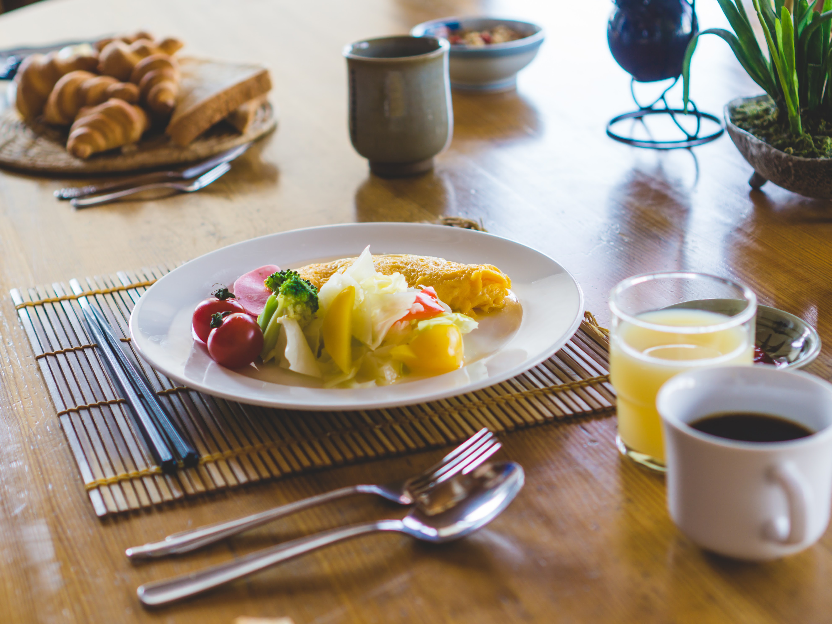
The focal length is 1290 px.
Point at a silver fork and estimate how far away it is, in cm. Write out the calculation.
Location: (385, 490)
Opposite edges: (126, 555), (499, 447)
Apparent span = √((499 - 126)² + (555 - 447)²) = 388 px
Physical span ≈ 19.3 cm
Depth = focal length × physical span / apparent span = 1290 × 19.3 / 388 = 64.2 cm
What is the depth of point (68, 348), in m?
0.794
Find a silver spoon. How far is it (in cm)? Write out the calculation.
Location: (420, 523)
Opposite edges: (139, 597), (522, 483)
Apparent span = √((522 - 139)² + (597 - 483)²) = 400 px
Physical span ≈ 19.2 cm
Depth = focal length × physical span / apparent span = 1290 × 19.2 / 400 = 61.9 cm
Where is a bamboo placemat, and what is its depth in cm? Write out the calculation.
Location: (262, 428)
Opposite edges: (56, 403), (612, 407)
Apparent span = √((612 - 56)² + (407 - 403)²) = 556 px
Physical span ≈ 30.5 cm
Depth = focal length × physical span / apparent span = 1290 × 30.5 / 556 = 70.8 cm
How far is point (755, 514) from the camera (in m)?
0.572
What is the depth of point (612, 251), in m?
0.887
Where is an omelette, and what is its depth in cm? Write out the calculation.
Location: (431, 273)
Opposite edges: (298, 269), (508, 288)
Apparent span = √((508 - 298)² + (288 - 269)²) = 211 px
Physical span ≈ 12.6 cm
Depth = focal length × physical span / apparent span = 1290 × 12.6 / 211 = 77.0 cm
